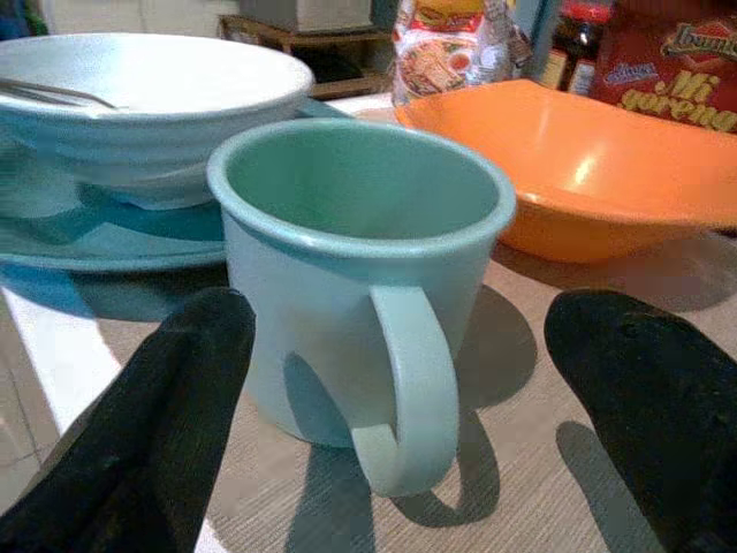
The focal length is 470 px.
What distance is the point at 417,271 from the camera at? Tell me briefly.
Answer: About 10.1 cm from the camera.
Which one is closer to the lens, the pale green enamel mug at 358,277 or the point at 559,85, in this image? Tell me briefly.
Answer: The closer one is the pale green enamel mug at 358,277.
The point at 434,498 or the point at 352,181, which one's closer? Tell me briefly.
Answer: It looks like the point at 434,498 is nearer.
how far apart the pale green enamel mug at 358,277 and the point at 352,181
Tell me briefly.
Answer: Looks like 6.9 cm.
